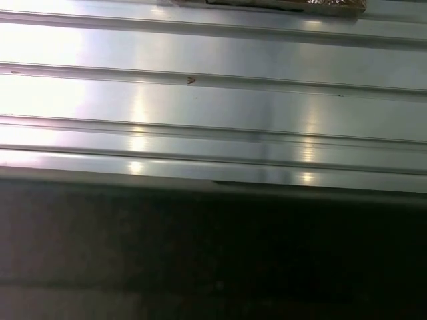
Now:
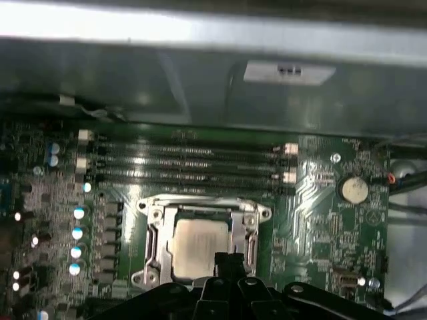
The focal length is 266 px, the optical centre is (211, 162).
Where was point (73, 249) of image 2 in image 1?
out of view
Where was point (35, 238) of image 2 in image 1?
out of view
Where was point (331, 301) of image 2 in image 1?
on the gripper
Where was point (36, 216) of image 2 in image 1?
out of view
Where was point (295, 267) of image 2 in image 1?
out of view
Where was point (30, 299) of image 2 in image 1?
out of view
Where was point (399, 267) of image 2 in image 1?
out of view
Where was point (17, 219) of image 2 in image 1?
out of view
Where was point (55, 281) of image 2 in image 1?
out of view
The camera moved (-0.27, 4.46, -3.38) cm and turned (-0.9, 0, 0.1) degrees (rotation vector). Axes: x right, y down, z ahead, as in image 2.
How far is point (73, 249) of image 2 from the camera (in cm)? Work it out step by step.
Same point in image 1: out of view, so can't triangulate
Depth by eye ~ 19.1 cm
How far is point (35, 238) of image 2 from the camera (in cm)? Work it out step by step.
Same point in image 1: out of view, so can't triangulate
Depth by eye ~ 18.8 cm
